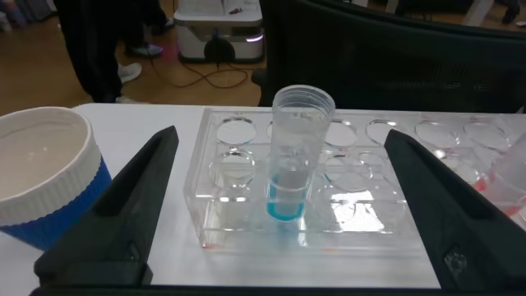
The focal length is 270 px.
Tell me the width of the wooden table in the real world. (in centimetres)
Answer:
Not found.
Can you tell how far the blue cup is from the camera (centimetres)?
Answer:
13
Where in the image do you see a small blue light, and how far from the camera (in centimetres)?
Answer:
Not in view.
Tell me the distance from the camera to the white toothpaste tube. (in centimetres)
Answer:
Not in this picture.
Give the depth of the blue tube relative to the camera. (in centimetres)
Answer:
14
